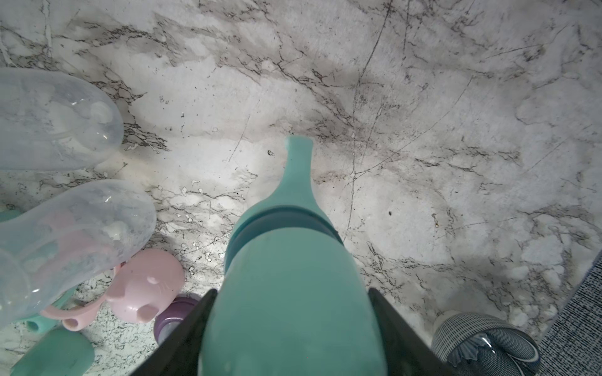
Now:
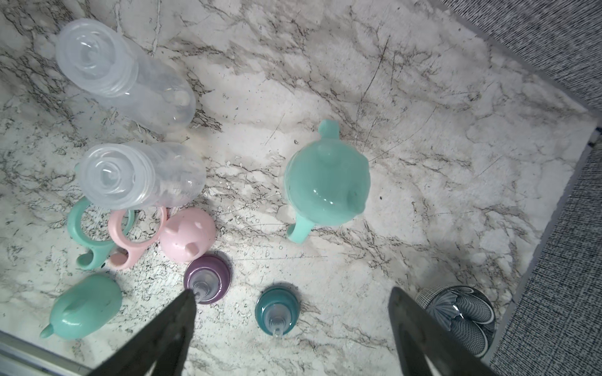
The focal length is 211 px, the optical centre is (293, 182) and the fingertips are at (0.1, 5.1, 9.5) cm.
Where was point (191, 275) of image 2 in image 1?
[160, 328]
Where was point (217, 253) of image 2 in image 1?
[190, 296]
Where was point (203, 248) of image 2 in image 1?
[166, 302]
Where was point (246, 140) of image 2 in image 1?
[203, 157]
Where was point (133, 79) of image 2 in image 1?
out of view
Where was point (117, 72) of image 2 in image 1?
out of view
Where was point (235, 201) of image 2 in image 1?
[202, 236]
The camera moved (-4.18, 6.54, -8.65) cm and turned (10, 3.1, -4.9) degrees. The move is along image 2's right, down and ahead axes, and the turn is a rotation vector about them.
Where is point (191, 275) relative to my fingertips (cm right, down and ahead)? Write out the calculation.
In image 1: (160, 328)
Lens distortion: small
Without the rotation = (160, 328) rotated by (-10, -3.1, 4.9) degrees = (105, 383)
Parallax in y = 383 - 275 = 108 px
Pixels from centre = 383 - 182 = 201 px
Depth = (focal length · move down - pixels from centre · move ahead) / parallax = (211 · 6.54 - 201 · (-8.65)) / 108 = (1379.94 - (-1738.65)) / 108 = 3118.59 / 108 = 28.9 cm
Right of the camera ≈ -13.9 cm
Down from the camera ≈ 12.0 cm
From the fingertips = (right, down, depth) - fingertips = (-13.9, 12.0, 28.9) - (0.1, 5.1, 9.5) = (-14.0, 6.9, 19.4) cm
Is that point where the fingertips would close? no
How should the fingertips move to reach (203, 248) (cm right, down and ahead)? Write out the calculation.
In image 1: (166, 302)
Lens distortion: small
Without the rotation = (166, 302) rotated by (-10, -3.1, 4.9) degrees = (119, 348)
Parallax in y = 348 - 248 = 100 px
Pixels from centre = 348 - 182 = 166 px
Depth = (focal length · move down - pixels from centre · move ahead) / parallax = (211 · 6.54 - 166 · (-8.65)) / 100 = (1379.94 - (-1435.9)) / 100 = 2815.84 / 100 = 28.2 cm
Right of the camera ≈ -12.0 cm
Down from the camera ≈ 8.3 cm
From the fingertips = (right, down, depth) - fingertips = (-12.0, 8.3, 28.2) - (0.1, 5.1, 9.5) = (-12.1, 3.2, 18.7) cm
Is that point where the fingertips would close? no
